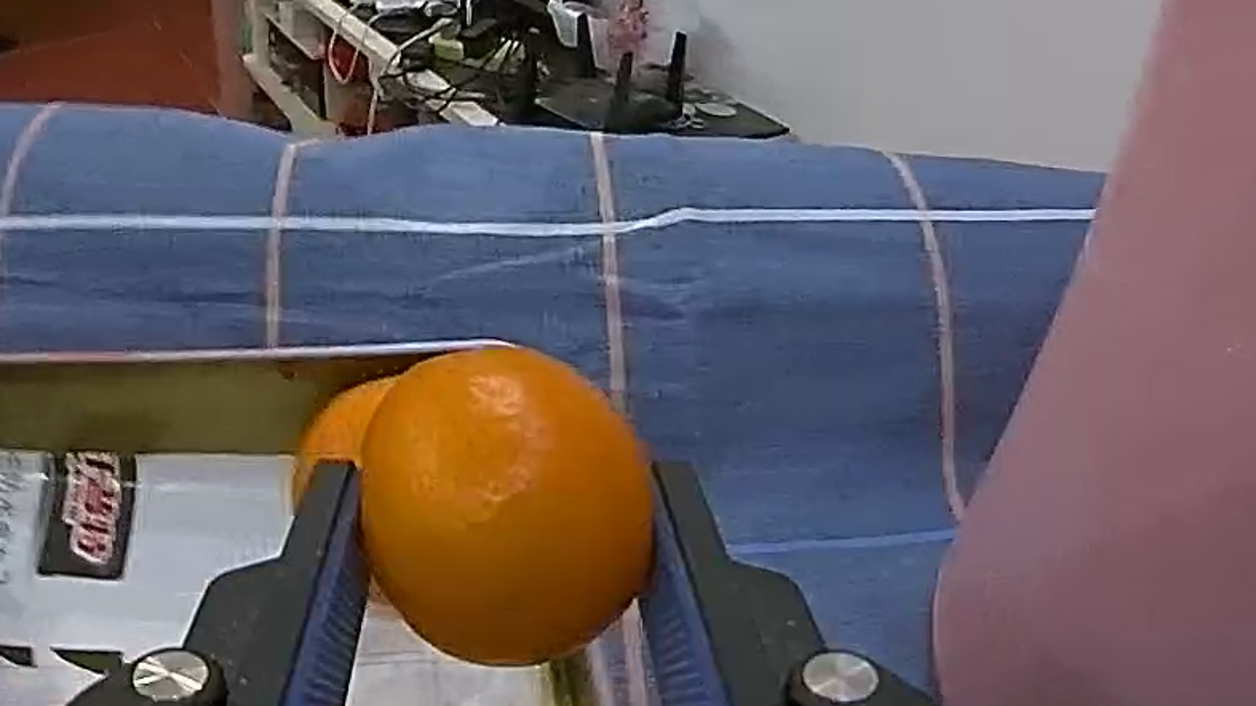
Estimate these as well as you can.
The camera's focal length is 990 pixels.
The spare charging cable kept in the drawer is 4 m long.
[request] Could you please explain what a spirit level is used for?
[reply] A spirit level is used to check whether a surface is perfectly horizontal or vertical.
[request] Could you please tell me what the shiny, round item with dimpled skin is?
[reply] It is an orange fruit.
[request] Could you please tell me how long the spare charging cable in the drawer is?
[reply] 4 m
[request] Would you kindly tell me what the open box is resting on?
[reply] The open box is resting on a blue cloth with pale stripes.
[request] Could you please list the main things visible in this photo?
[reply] Oranges, gripper jaws, blue striped cloth, open box, pink object, cables
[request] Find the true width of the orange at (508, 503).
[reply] Approx. 3.2 centimetres.
